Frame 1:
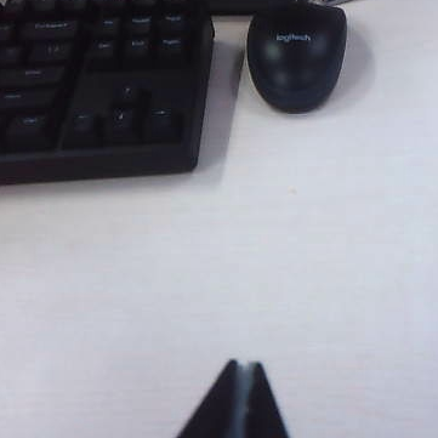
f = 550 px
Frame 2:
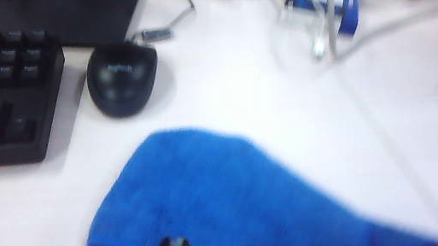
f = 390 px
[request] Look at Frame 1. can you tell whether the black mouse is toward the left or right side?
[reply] Right
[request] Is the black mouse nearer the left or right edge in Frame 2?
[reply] Left
